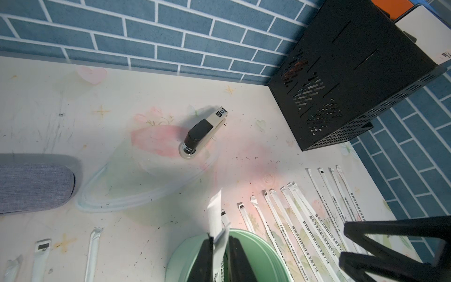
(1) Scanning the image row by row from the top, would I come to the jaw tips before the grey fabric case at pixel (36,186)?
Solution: no
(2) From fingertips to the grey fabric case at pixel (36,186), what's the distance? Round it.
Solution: about 0.26 m
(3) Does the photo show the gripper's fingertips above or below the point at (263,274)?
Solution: above
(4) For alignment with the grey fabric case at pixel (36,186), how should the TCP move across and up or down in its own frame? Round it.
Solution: left: 0.24 m, down: 0.04 m
